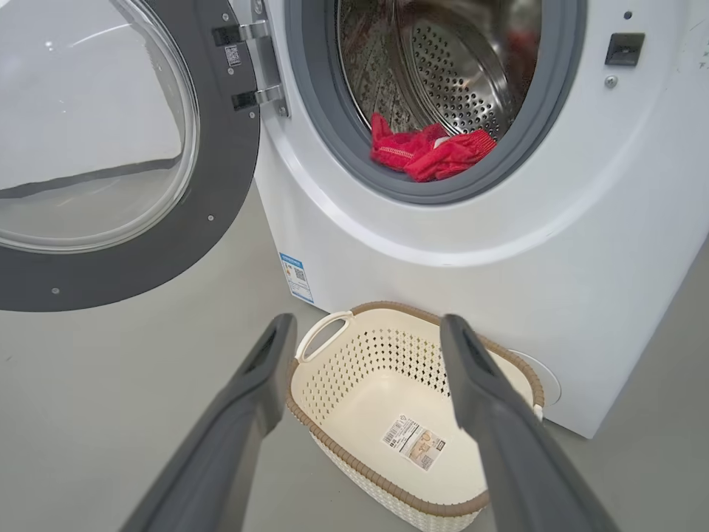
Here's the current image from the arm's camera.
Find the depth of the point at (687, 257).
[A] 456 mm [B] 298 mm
[B]
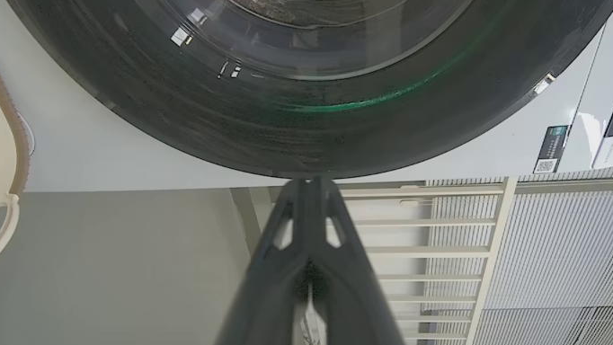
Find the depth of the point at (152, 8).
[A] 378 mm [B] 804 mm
[A]
